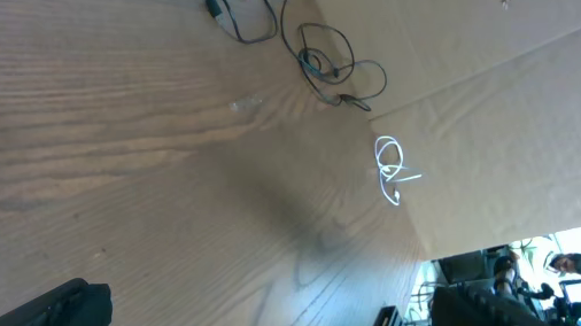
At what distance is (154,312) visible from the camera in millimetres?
317

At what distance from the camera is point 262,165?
0.524 metres

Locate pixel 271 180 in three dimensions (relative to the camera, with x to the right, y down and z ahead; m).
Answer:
(-0.027, 0.026, 0.531)

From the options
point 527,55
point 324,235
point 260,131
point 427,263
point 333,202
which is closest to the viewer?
point 260,131

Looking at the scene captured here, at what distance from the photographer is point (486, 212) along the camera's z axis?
914 millimetres

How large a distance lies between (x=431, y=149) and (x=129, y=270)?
79.3 centimetres

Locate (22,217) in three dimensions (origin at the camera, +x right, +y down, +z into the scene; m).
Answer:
(-0.193, 0.039, 0.258)

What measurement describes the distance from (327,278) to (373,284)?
6.14 inches

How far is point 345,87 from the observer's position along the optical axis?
0.912 meters

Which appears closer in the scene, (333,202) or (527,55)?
(333,202)

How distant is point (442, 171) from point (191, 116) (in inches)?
27.57

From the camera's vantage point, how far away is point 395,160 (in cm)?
96.4

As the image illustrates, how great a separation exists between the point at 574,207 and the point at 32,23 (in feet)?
3.336

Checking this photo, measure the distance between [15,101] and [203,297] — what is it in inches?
9.41

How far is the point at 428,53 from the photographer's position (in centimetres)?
87.7

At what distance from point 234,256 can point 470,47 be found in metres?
0.717

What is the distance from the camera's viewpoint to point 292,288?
0.485m

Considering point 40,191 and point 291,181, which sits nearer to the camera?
point 40,191

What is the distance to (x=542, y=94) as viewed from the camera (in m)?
0.804

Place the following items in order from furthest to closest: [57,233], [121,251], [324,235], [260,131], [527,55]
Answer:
[527,55] > [324,235] > [260,131] > [121,251] > [57,233]

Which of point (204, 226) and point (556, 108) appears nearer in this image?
point (204, 226)

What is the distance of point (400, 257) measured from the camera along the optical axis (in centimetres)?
82.7

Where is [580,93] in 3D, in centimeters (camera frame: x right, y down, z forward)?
(58.7, -14.0, 77.6)
